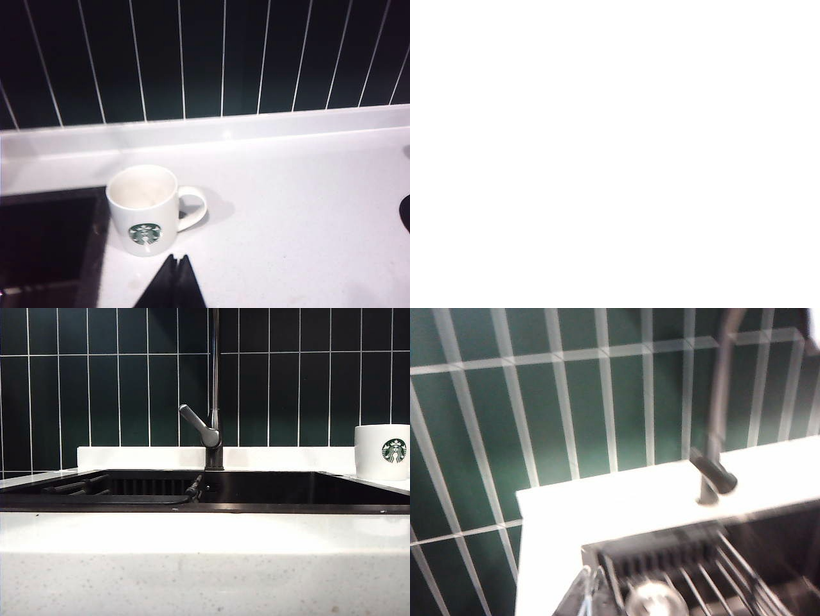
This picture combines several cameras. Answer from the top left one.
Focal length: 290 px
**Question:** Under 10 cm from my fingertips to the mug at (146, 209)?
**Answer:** no

